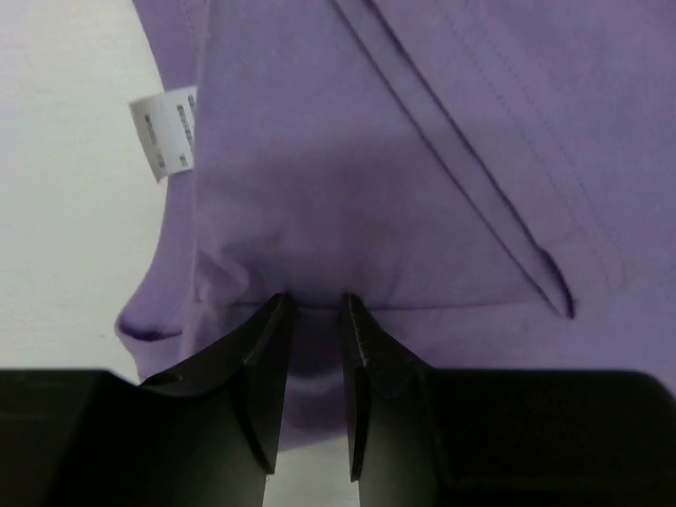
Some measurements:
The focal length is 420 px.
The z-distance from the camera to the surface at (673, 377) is 0.148 metres.
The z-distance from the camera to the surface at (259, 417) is 0.094 metres.
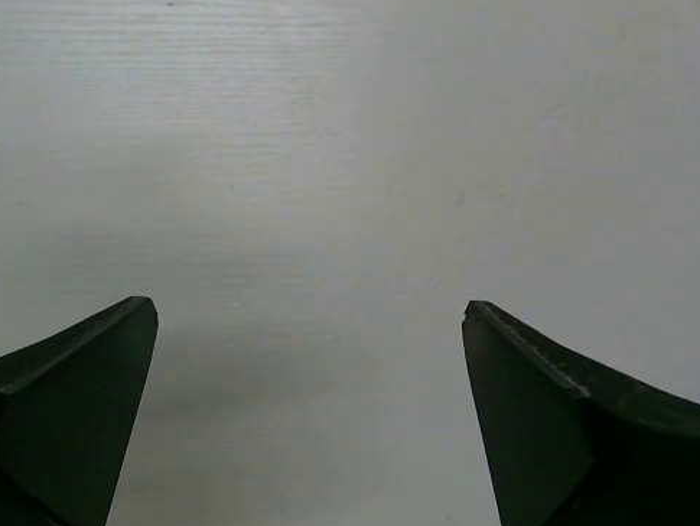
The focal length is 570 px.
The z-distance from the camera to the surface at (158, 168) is 0.252 metres.
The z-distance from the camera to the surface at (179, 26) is 0.247 metres.
